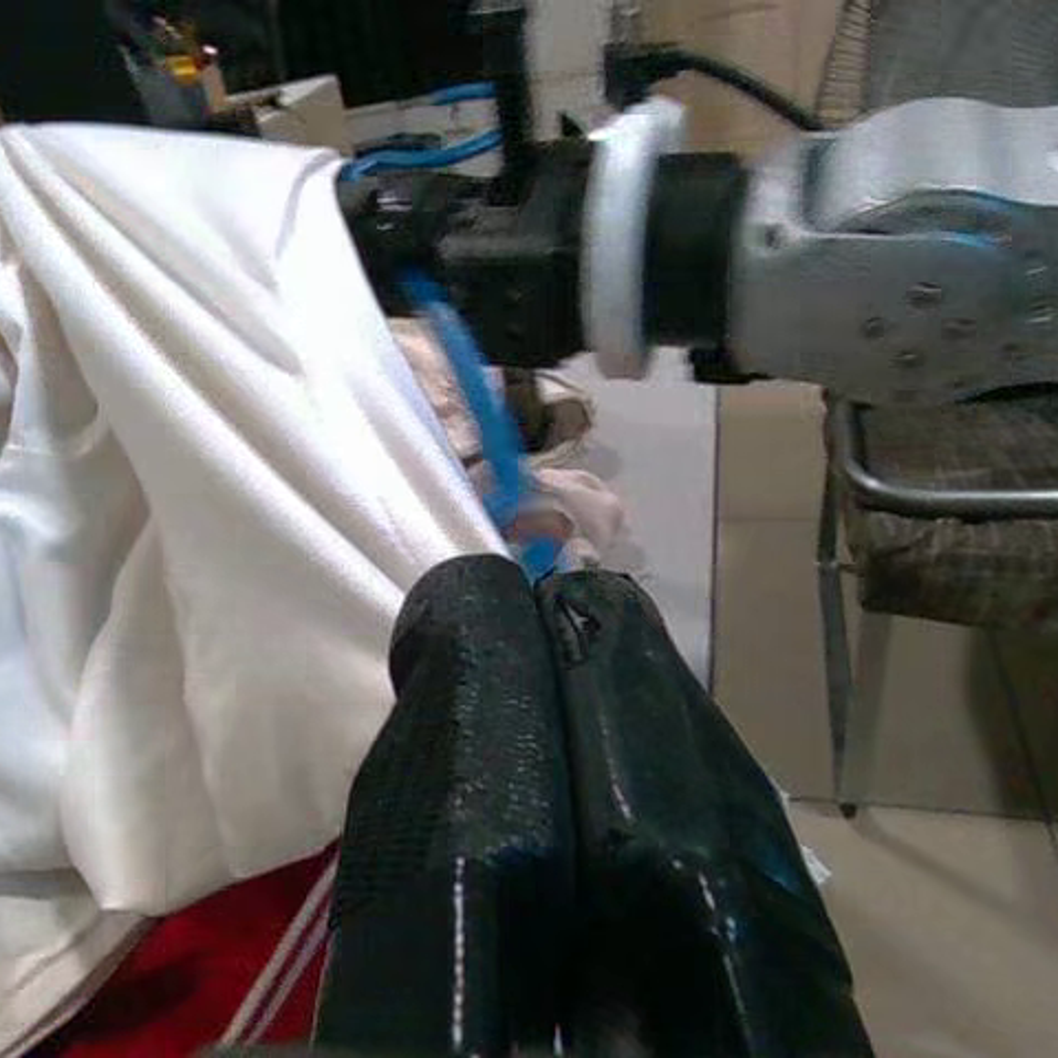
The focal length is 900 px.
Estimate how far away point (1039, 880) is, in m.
0.857
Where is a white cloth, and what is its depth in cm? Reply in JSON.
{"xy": [106, 483], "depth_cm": 22.5}
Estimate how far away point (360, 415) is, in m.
0.168
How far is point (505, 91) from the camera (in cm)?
21.3
